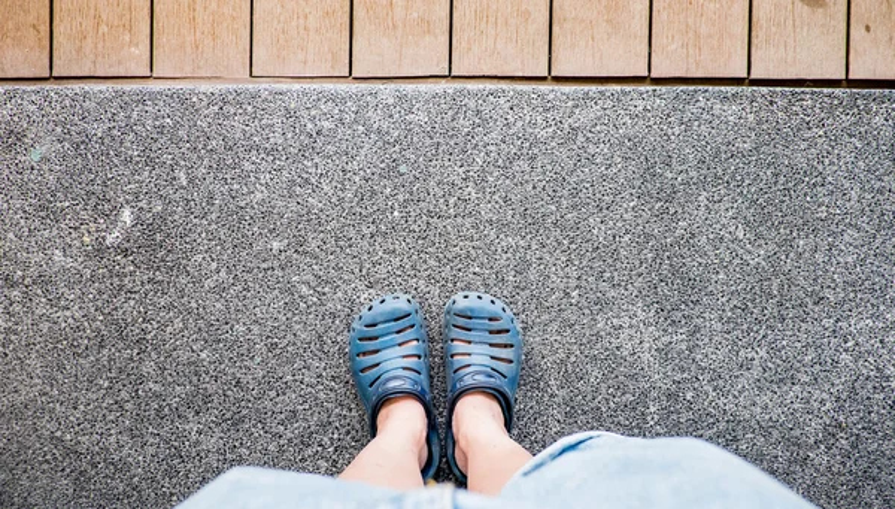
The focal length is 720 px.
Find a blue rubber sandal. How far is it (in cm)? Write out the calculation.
Position in the image: (479, 357)
Opposite edges: (464, 482), (485, 294)
Size in the image = sqrt((485 - 464)**2 + (482 - 294)**2) = 189 px
Real size ~ 25.0 cm
Distance from the camera = focal length * real size / size in the image = 720 * 25.0 / 189 = 95.2 cm
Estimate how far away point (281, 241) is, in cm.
95.9
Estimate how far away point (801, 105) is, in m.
0.96
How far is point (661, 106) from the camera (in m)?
0.96
